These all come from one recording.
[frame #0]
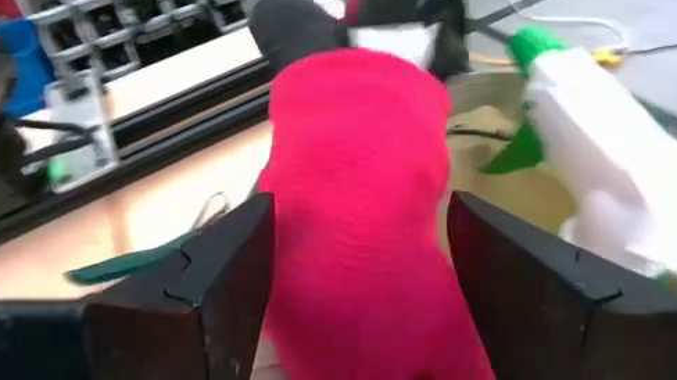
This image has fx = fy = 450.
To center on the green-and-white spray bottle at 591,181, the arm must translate right.
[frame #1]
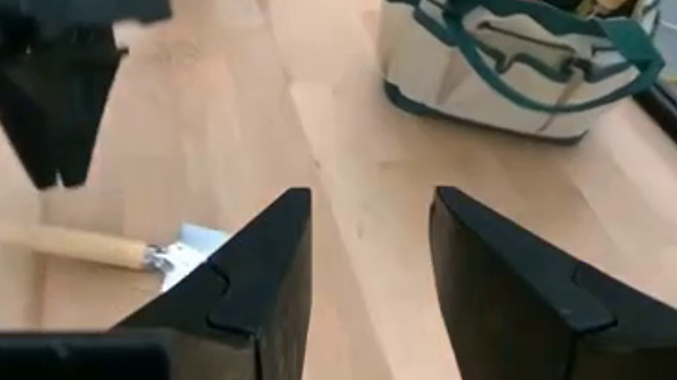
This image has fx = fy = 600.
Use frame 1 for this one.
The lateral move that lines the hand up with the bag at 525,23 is thirteen centimetres right.
